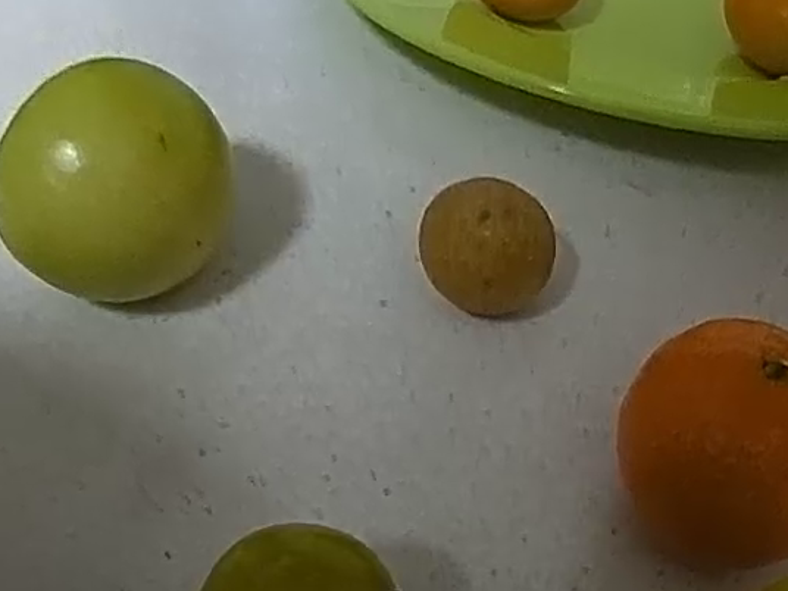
[request] In physical terms, which is narrower: the yellow-green round fruit seen at (x=115, y=163) or the yellow fruit seen at (x=490, y=243)?
[reply] yellow fruit
[request] Which is it in the photo: is the yellow-green round fruit seen at (x=115, y=163) to the left or to the right of the yellow fruit seen at (x=490, y=243)?
[reply] left
